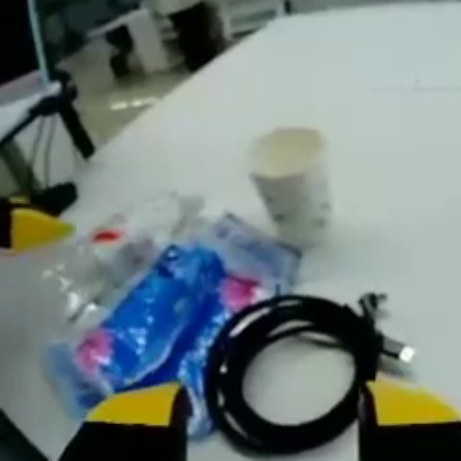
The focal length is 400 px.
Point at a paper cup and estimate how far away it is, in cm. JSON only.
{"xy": [288, 174], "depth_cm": 27.1}
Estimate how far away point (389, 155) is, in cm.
38.9
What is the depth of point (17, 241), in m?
0.233
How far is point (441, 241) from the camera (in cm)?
28.1
